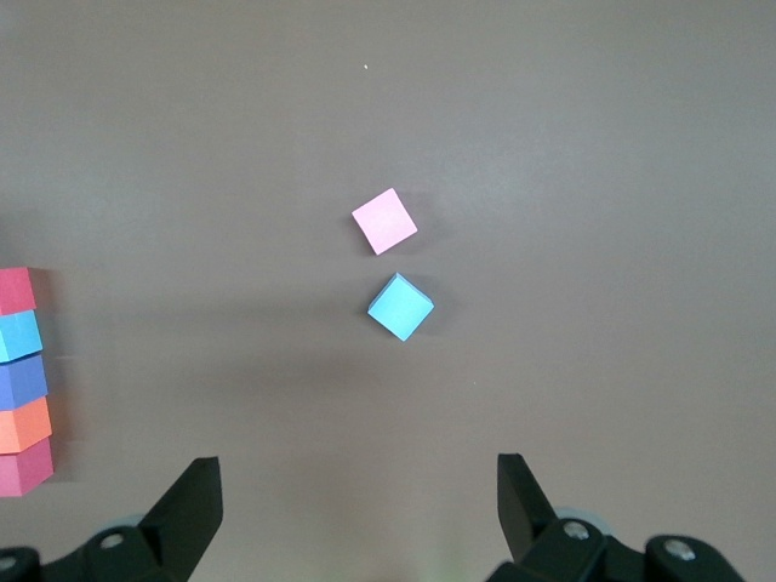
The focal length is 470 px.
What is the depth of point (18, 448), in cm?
62.6
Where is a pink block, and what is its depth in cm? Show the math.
Position in the image: (383, 218)
Endpoints: (372, 200), (398, 243)
Apparent size = sqrt((398 - 372)**2 + (243 - 200)**2) = 50 px
Physical size ~ 6.1 cm
Distance from the camera = focal length * physical size / apparent size = 470 * 6.1 / 50 = 57.3 cm
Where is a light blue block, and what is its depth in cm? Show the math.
Position in the image: (20, 338)
Endpoints: (13, 314), (21, 355)
Apparent size = sqrt((21 - 13)**2 + (355 - 314)**2) = 42 px
Physical size ~ 5.8 cm
Distance from the camera = focal length * physical size / apparent size = 470 * 5.8 / 42 = 64.9 cm
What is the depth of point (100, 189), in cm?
63.5
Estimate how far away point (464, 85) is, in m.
0.607
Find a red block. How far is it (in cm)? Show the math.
Position in the image: (17, 297)
Endpoints: (18, 268), (18, 312)
Apparent size = 312 - 268 = 44 px
Physical size ~ 6.0 cm
Distance from the camera = focal length * physical size / apparent size = 470 * 6.0 / 44 = 64.1 cm
